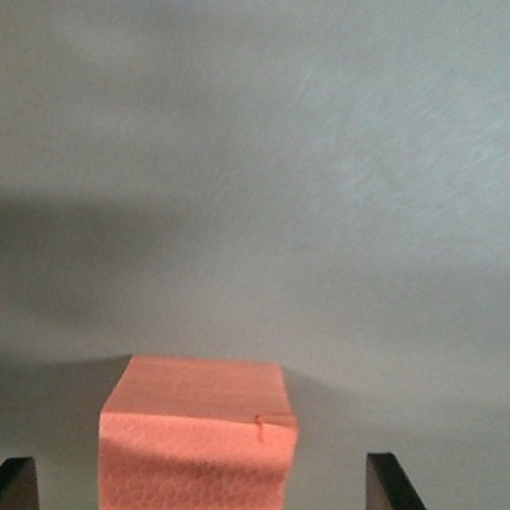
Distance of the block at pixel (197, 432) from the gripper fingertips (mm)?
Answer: 10 mm
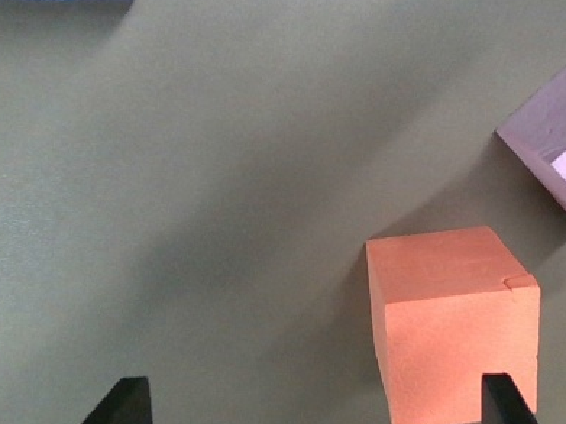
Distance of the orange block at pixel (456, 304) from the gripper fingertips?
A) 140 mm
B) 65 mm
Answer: B) 65 mm
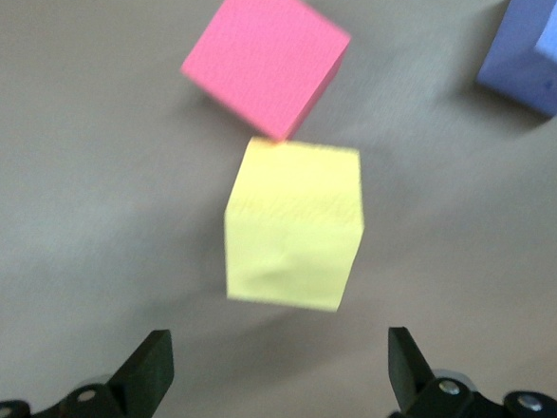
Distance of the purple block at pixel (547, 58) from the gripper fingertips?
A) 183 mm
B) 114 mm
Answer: A) 183 mm
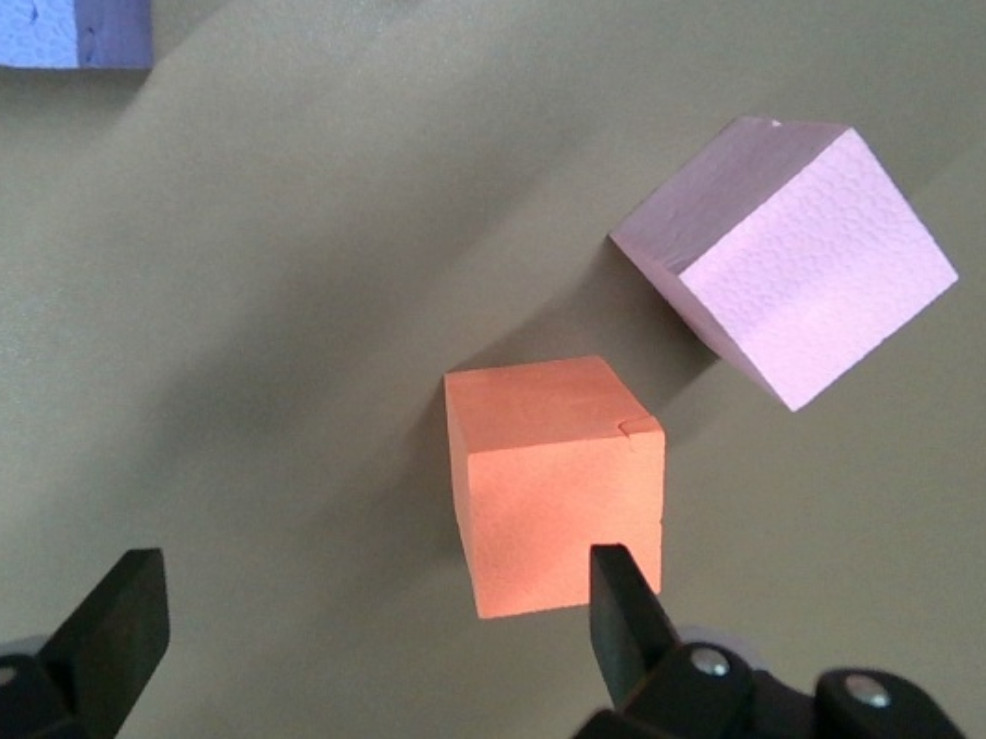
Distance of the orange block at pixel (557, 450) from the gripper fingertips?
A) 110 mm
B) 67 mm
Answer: B) 67 mm
